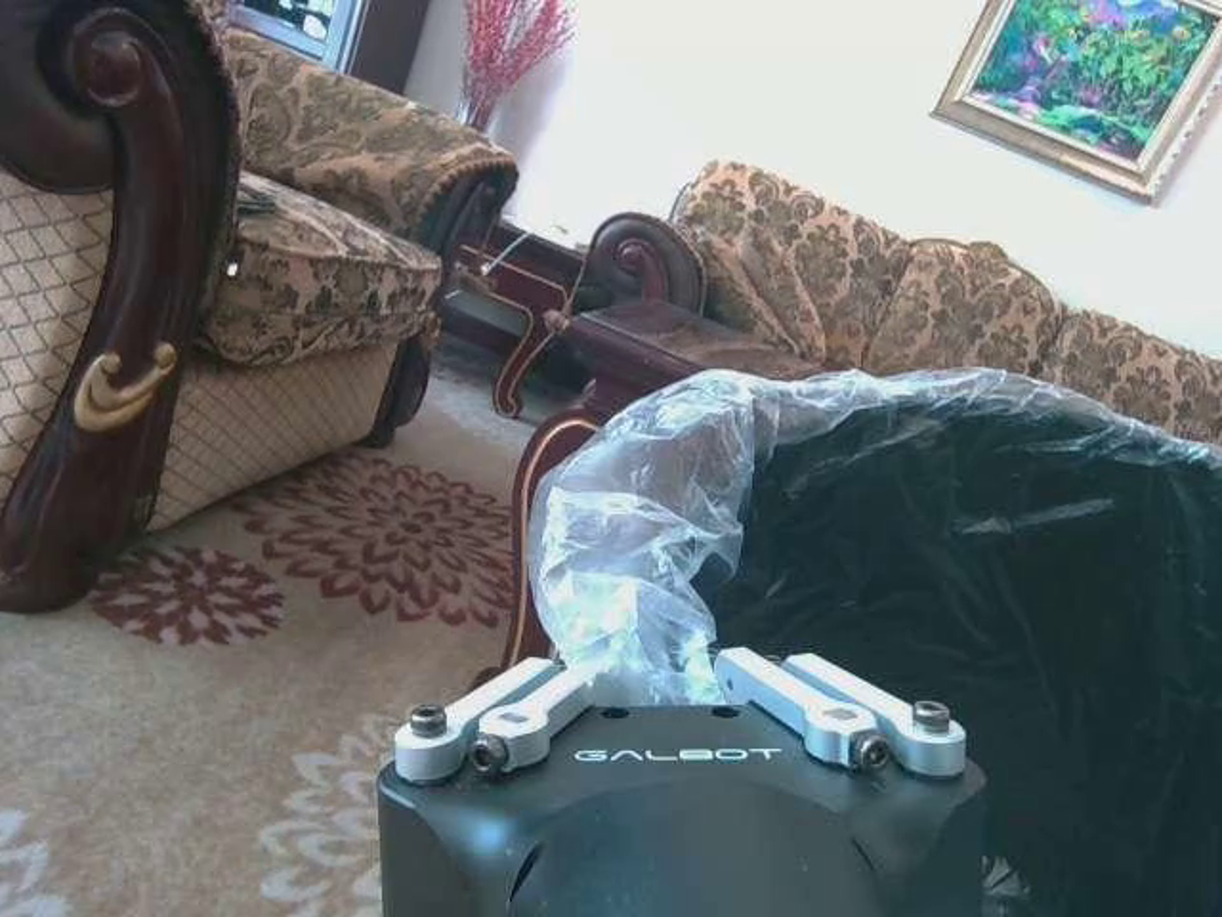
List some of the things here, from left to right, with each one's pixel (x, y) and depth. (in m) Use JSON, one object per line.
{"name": "brown floral armchair", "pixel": [226, 255], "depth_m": 0.820}
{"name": "dark wooden table", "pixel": [531, 277], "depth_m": 2.021}
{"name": "brown floral sofa", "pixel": [753, 270], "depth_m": 1.988}
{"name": "framed painting", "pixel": [1112, 92], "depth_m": 2.412}

